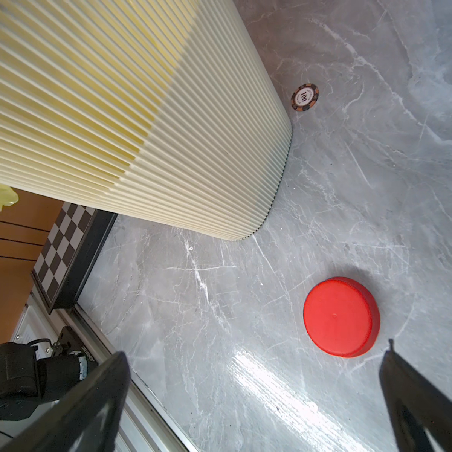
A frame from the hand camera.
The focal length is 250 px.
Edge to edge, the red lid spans 0.069 meters.
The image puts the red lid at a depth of 0.237 meters.
